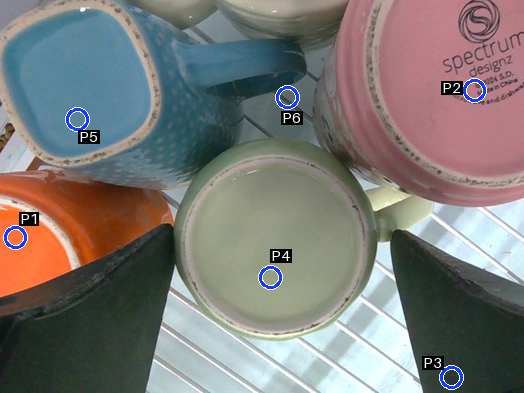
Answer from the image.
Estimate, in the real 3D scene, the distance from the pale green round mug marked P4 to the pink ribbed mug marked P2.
My estimate is 9.1 centimeters.
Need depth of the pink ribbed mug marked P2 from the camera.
Maybe 9.7 centimeters.
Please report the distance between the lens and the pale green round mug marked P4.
About 13.1 centimeters from the camera.
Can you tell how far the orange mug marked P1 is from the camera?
Approximately 14.3 centimeters.
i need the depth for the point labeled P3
Estimated at 9.4 centimeters.
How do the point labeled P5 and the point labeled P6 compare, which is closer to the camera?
It looks like the point labeled P5 is nearer.
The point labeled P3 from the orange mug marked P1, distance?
About 16.0 centimeters.
